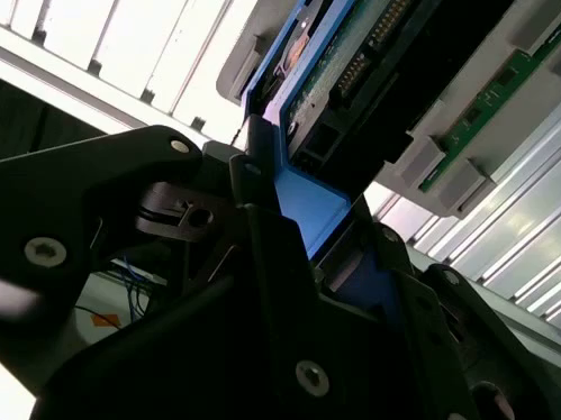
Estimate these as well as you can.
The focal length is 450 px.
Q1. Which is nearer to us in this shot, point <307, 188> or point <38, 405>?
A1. Point <38, 405>

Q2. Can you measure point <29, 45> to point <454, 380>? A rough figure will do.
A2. 32 centimetres

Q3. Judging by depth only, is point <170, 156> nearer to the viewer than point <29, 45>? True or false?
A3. True

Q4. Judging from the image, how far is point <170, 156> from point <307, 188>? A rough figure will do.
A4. 4 centimetres

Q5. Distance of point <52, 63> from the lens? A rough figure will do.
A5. 29 centimetres

